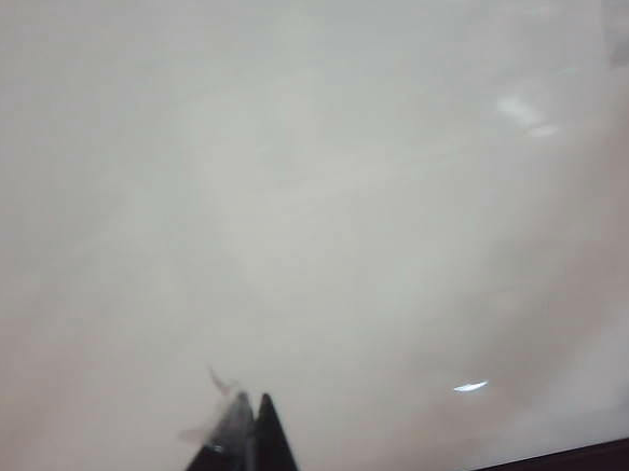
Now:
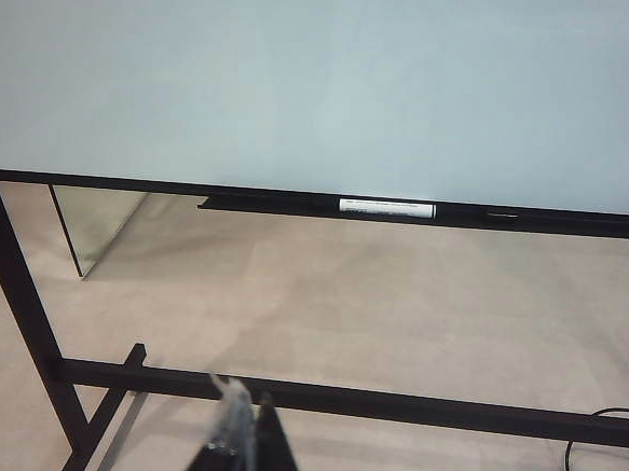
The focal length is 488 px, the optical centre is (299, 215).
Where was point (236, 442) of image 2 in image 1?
on the gripper
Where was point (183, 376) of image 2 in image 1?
out of view
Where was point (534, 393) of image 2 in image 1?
out of view
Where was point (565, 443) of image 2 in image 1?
out of view
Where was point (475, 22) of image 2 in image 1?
[359, 336]
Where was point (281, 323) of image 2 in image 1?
out of view
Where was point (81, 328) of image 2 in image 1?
out of view
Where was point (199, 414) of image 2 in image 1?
out of view
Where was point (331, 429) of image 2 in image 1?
out of view
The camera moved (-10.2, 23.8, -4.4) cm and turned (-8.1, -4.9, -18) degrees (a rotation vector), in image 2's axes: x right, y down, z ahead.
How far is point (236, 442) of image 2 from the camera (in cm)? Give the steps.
Match in image 1: it moves with the camera, so can't triangulate
Estimated depth ≈ 8.2 cm
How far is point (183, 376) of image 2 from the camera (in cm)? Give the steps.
Match in image 1: out of view, so can't triangulate
Estimated depth ≈ 79.9 cm
